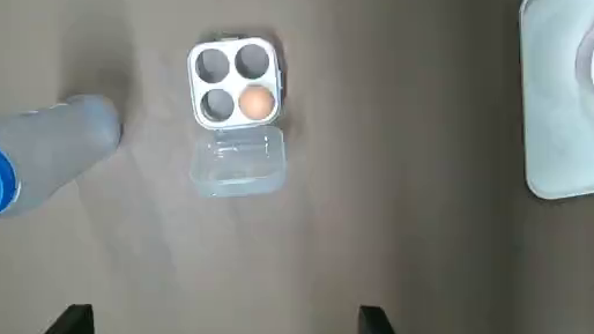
Q: Would making a life-size cutout of the small egg box at 223,67 as large as the brown egg at 257,99 really is require scaling it down?
A: yes
Q: If the robot must push one through a tight opening, which is the safer choice, the small egg box at 223,67 or the brown egg at 257,99?
A: the brown egg
Q: Suppose the bottle at 10,161 is pushed on its left side, camera view. Does it slide toward the brown egg at 257,99?
A: yes
Q: Is the brown egg at 257,99 the wrong answer to 'which is more to the left in this image, the brown egg at 257,99 or the bottle at 10,161?'
A: yes
Q: Which has less clearance from the photo's bottom edge, the bottle at 10,161 or the brown egg at 257,99?
A: the bottle
